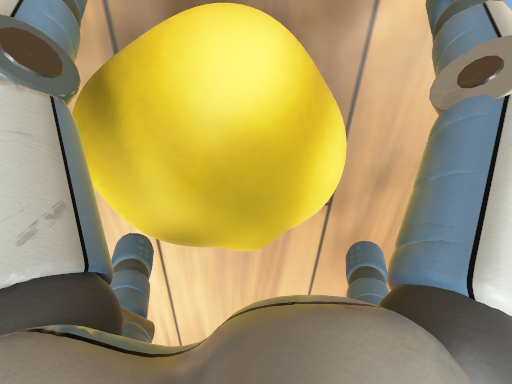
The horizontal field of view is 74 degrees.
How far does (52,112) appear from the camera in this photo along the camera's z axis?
64 mm

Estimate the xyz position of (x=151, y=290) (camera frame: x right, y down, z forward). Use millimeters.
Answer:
(-89, 84, 290)

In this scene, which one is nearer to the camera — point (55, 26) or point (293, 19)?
point (55, 26)

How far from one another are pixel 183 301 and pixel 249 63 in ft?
0.842

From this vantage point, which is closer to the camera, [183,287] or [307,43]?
[307,43]

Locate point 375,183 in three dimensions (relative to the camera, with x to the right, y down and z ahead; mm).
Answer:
(76, -5, 214)

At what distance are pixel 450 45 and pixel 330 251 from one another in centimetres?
19.0

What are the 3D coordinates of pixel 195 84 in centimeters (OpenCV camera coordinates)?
(-1.5, -2.7, 8.6)

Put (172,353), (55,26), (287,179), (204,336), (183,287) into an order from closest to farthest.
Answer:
(172,353)
(55,26)
(287,179)
(183,287)
(204,336)

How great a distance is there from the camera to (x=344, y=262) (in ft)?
0.866

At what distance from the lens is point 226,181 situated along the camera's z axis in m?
0.096

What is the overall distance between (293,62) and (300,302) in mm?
78

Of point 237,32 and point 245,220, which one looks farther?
point 245,220

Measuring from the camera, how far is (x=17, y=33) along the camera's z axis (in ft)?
0.226

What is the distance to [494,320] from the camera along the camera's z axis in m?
0.047

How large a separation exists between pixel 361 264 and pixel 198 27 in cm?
13.9

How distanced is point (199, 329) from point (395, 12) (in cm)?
30.3

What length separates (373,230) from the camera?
24.1cm

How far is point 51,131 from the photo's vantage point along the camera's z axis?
62mm

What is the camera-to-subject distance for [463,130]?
0.209 ft

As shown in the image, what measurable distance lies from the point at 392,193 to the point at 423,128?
4.8cm

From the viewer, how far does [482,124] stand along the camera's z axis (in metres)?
0.062

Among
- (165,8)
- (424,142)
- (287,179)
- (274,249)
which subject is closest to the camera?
(287,179)
